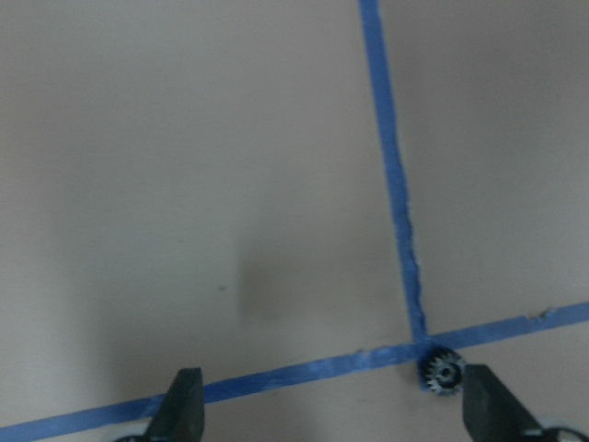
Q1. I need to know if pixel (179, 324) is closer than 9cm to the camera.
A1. Nope

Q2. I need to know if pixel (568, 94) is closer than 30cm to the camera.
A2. Yep

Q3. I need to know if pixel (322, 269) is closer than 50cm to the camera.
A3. Yep

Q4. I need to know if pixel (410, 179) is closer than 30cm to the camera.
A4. Yep

